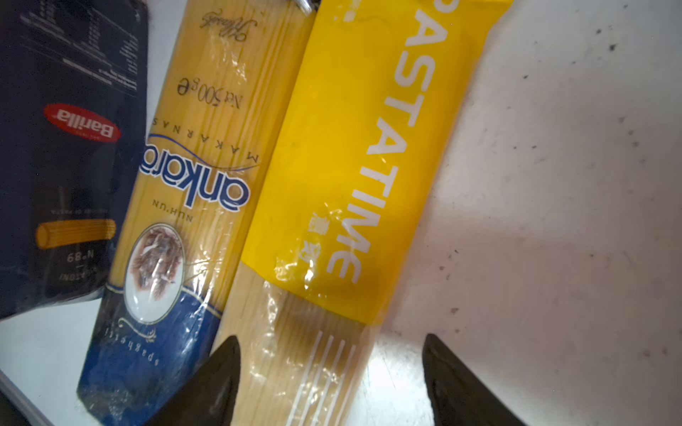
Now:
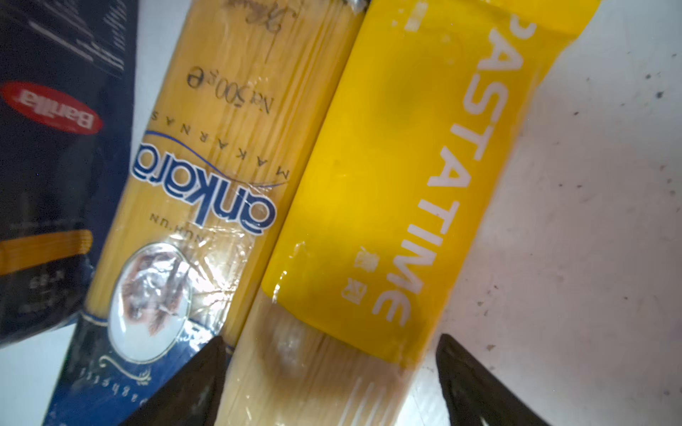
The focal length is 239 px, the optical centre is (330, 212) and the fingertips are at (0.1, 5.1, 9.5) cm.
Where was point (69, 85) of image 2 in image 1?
[94, 104]
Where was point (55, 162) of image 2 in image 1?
[83, 164]
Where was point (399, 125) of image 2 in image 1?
[341, 104]
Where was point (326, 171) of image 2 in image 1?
[285, 152]
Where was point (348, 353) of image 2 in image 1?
[311, 310]
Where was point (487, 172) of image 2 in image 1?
[421, 137]
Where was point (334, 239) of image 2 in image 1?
[291, 208]
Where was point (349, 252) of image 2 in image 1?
[304, 218]
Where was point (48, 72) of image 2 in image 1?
[77, 95]
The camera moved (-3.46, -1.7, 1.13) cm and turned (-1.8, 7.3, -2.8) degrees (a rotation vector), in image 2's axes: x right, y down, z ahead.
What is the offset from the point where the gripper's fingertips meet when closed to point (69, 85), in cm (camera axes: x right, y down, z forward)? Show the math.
In image 1: (94, 104)
Lens distortion: small
With the camera's turn undone = (94, 104) rotated by (1.8, -7.3, 2.8) degrees = (27, 63)
Shift in x = 27 - 69 = -42 px
Pixels from centre = 27 - 330 = -303 px
Depth = (focal length * move right - pixels from centre * move ahead) / shift = (239 * (-3.46) - (-303) * 1.13) / (-42) = (-826.94 - (-342.39)) / (-42) = -484.55 / (-42) = 11.5 cm
Right of the camera: about -12.6 cm
Down from the camera: about -5.8 cm
Offset = (right, down, depth) - fingertips = (-12.6, -5.8, 11.5) - (0.1, 5.1, 9.5) = (-12.7, -10.9, 2.0) cm
Is that point where the fingertips would close? no
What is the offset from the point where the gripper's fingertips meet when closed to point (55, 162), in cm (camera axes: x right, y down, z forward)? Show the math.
In image 1: (83, 164)
Lens distortion: small
With the camera's turn undone = (83, 164) rotated by (1.8, -7.3, 2.8) degrees = (11, 133)
Shift in x = 11 - 55 = -44 px
Pixels from centre = 11 - 330 = -319 px
Depth = (focal length * move right - pixels from centre * move ahead) / shift = (239 * (-3.46) - (-319) * 1.13) / (-44) = (-826.94 - (-360.47)) / (-44) = -466.47 / (-44) = 10.6 cm
Right of the camera = (x - centre x) * depth / focal length = (55 - 330) * 10.6 / 239 = -12.2 cm
Down from the camera = (y - centre y) * depth / focal length = (162 - 212) * 10.6 / 239 = -2.2 cm
Offset = (right, down, depth) - fingertips = (-12.2, -2.2, 10.6) - (0.1, 5.1, 9.5) = (-12.3, -7.3, 1.1) cm
Is that point where the fingertips would close? no
